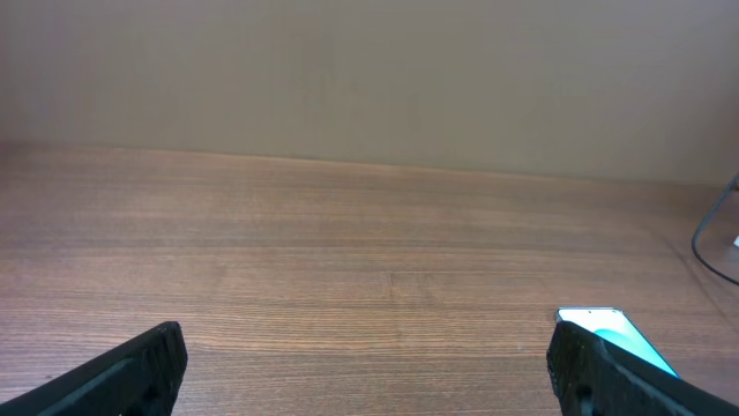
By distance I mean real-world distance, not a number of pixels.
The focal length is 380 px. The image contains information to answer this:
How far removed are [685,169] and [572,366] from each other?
32.14 inches

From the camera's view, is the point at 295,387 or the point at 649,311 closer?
the point at 295,387

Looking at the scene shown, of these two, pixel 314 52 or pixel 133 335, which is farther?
pixel 314 52

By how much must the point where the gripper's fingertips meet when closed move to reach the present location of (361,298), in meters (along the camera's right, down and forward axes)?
(-0.007, 0.050, 0.255)

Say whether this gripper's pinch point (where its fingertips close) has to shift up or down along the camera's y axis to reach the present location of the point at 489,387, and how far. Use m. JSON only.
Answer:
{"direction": "down", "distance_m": 0.102}

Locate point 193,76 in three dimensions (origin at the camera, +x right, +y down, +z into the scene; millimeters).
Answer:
(-255, -191, 537)

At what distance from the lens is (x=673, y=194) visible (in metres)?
0.653

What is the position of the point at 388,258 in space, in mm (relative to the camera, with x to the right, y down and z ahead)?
(20, 54, 409)

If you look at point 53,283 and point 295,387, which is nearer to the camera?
point 295,387

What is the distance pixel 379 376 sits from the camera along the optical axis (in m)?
0.281

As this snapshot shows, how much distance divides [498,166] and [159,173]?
534 mm

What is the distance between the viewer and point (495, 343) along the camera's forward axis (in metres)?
0.320

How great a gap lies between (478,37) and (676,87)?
35.2 centimetres

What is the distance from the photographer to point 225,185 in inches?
19.94

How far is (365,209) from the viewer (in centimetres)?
49.3

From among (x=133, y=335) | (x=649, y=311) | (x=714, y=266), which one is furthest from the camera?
(x=714, y=266)

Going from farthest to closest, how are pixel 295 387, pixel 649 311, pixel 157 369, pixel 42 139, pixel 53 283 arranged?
pixel 42 139 > pixel 649 311 > pixel 53 283 > pixel 295 387 > pixel 157 369

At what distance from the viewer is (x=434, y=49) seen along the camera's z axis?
0.544 m

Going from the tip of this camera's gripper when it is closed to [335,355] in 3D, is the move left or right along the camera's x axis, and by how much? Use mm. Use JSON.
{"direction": "left", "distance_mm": 26}

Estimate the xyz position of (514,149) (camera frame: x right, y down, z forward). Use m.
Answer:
(0.247, -0.102, 0.639)

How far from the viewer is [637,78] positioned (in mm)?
591

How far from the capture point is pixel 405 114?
1.943ft

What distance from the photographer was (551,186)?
624mm

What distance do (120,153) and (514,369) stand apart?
1.945 ft

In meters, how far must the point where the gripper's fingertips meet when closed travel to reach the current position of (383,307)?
0.256

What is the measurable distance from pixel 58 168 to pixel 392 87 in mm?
474

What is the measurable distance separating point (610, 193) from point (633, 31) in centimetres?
25.0
